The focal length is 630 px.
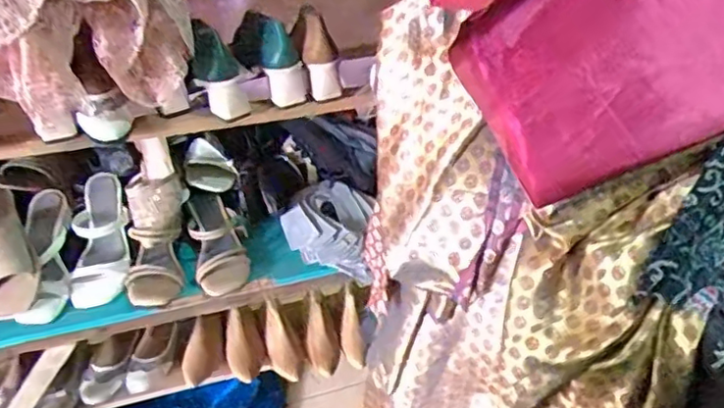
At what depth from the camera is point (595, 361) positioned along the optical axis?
0.653m

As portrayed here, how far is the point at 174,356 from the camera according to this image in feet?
4.138

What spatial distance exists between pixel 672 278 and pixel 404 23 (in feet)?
1.400

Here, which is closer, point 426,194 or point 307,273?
point 426,194

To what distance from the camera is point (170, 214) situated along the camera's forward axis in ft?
3.304

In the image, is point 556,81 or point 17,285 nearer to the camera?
point 556,81

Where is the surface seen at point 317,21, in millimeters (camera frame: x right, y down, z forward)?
(-67, -276, 952)

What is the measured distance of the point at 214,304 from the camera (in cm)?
100.2

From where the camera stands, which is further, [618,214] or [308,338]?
[308,338]

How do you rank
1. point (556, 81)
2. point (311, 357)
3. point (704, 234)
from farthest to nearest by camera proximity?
point (311, 357), point (556, 81), point (704, 234)

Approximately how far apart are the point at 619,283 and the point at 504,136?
0.636ft

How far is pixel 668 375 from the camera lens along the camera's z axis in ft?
2.114

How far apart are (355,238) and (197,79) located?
343 millimetres

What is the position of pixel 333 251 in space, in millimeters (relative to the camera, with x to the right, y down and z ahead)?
(-47, 77, 1015)

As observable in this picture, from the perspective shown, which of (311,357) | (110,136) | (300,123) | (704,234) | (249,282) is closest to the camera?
(704,234)

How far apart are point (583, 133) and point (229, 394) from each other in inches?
41.65

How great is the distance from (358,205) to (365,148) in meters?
0.109

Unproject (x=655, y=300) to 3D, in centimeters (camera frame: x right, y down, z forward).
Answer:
(29.2, 9.6, 62.7)

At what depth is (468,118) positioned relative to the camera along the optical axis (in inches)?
28.21

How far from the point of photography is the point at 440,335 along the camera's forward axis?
81.8cm

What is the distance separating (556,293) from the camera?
2.251 ft

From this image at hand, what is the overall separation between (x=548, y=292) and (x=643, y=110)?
0.213 meters

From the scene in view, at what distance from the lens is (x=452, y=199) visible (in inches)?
28.39
